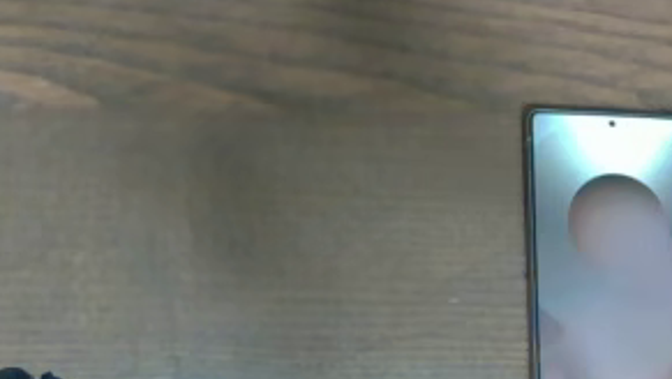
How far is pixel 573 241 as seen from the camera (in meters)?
0.31

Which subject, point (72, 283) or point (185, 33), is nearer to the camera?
point (72, 283)

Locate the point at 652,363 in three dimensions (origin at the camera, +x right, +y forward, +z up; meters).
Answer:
(0.131, 0.302, -0.072)

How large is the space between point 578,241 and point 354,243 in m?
0.10

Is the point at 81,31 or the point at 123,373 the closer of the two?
the point at 123,373

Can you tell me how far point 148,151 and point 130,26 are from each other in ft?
0.19

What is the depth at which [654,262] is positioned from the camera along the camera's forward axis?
12.25 inches

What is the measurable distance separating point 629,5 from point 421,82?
11.3 centimetres

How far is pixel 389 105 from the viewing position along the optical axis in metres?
0.33

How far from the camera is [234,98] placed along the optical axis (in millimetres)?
328

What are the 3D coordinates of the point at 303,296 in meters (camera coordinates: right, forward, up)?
(-0.012, 0.310, -0.043)

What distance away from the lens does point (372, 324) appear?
1.014ft

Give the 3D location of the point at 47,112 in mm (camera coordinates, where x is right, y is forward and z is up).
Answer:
(-118, 323, 33)

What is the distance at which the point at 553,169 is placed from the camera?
31.9 cm

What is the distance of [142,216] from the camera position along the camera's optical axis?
0.32m

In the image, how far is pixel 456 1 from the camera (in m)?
0.34

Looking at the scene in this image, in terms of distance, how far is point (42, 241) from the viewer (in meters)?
0.31

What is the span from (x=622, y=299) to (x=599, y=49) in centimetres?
11.8

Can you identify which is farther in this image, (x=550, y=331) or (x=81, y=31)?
(x=81, y=31)

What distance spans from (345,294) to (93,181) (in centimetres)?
11.2

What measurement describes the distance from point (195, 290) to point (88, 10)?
0.429 ft
